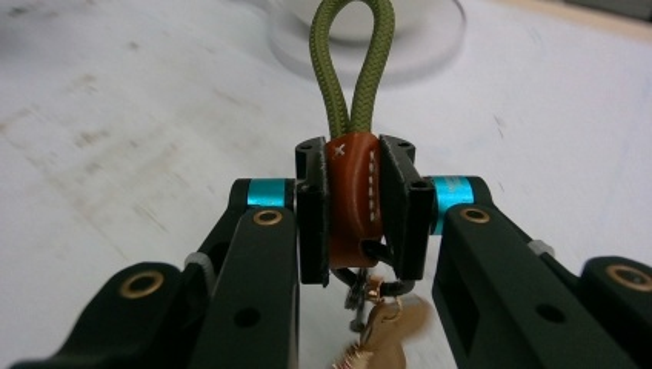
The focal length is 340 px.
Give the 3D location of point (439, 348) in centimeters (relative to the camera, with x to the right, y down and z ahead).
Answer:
(4.7, 6.9, 13.9)

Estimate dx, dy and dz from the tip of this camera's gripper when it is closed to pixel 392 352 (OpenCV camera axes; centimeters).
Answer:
(1.7, 5.9, 1.7)

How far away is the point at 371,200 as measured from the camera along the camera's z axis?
0.104m

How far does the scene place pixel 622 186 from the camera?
182 millimetres

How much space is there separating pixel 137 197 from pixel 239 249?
0.161 meters

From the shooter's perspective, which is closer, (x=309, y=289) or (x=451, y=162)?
(x=309, y=289)

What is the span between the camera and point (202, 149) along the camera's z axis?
216 mm

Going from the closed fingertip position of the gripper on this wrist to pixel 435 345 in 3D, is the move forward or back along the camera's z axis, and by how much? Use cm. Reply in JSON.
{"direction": "forward", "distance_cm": 2.5}

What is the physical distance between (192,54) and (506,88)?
0.251 m

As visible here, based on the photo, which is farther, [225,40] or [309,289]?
[225,40]

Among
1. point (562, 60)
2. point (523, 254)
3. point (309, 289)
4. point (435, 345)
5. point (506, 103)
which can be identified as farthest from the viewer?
point (562, 60)

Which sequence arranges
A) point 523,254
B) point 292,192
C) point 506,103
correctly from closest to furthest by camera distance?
point 523,254 < point 292,192 < point 506,103

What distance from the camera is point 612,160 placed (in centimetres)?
19.4

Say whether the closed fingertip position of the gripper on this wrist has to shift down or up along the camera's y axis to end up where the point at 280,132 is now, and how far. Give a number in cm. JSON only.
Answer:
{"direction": "up", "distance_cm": 4.0}

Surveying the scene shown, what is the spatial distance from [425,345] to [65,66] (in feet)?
1.137

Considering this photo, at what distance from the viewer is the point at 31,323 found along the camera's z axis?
155mm

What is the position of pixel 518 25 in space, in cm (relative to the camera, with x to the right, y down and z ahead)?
(16.7, -13.7, 28.6)

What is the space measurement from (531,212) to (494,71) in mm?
125

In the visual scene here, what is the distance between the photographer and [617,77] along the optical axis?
0.237m

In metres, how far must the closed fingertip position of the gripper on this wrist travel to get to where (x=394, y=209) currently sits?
0.023

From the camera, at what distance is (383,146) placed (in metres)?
0.106

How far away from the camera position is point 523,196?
18.2 centimetres

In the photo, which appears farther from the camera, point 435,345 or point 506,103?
point 506,103

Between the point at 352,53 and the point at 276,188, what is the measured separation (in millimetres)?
190

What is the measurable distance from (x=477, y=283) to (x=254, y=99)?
21.5 cm

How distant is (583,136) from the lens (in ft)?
0.676

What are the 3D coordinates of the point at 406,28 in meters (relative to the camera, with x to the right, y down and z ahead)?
(0.065, -0.125, 0.268)
